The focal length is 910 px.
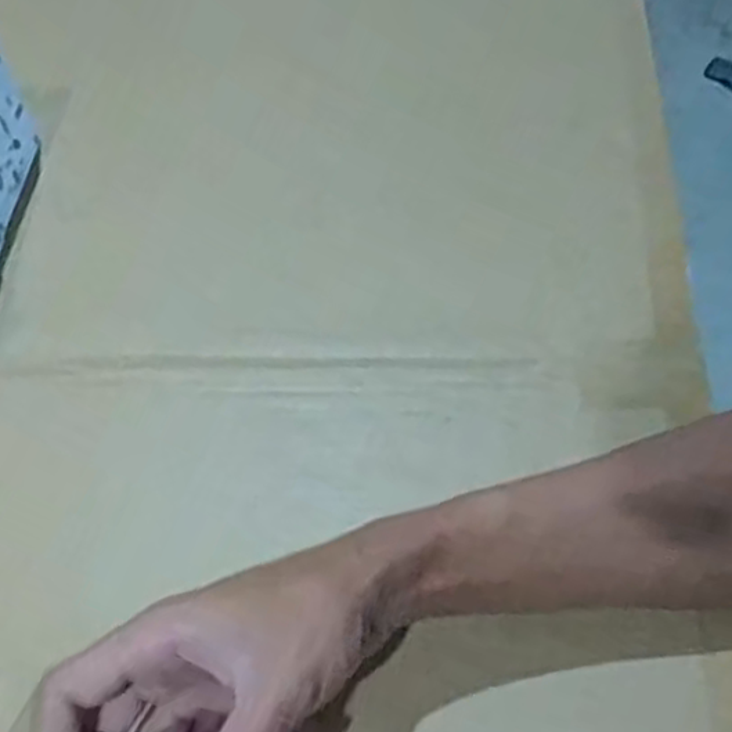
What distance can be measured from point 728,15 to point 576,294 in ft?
5.00

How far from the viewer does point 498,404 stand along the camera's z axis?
484 millimetres

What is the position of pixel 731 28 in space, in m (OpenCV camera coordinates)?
(0.708, -0.647, 1.750)

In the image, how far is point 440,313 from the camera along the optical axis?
0.51 m

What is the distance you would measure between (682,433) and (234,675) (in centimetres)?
21.7

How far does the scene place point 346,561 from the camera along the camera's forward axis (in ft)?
1.16

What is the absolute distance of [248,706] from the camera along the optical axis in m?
0.31

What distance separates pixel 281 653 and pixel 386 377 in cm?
20.7

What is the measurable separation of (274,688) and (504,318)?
0.859 feet

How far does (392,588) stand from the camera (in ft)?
1.17

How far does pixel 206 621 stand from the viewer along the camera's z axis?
0.33m

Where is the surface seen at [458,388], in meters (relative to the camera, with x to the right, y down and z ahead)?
(0.052, 0.013, 0.492)

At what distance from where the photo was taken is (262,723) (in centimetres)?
30.7

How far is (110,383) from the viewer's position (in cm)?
51.3

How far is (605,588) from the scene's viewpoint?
1.253 feet

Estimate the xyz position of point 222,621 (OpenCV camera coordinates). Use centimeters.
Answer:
(-5.2, 9.5, 33.3)

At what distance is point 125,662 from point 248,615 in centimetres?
5.0
